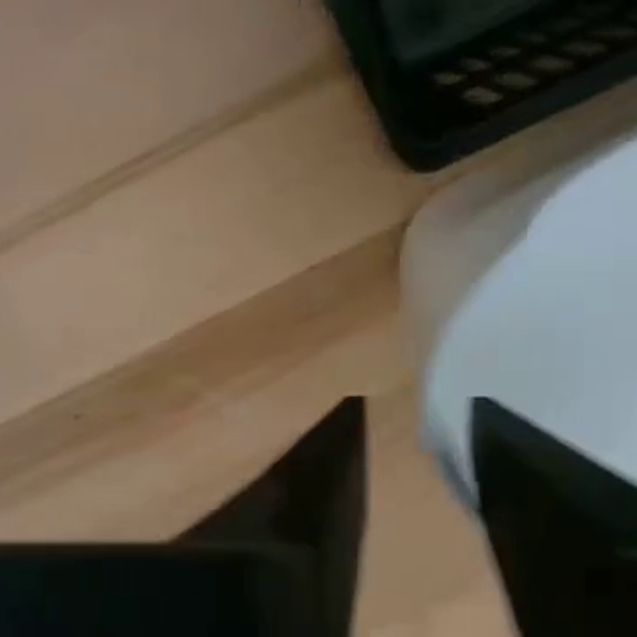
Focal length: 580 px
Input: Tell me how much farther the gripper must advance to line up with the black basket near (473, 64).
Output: Close to 5.5 cm.
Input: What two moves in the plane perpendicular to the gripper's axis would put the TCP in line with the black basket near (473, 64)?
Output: You'd move 1.7 cm to the right and 6.7 cm up.
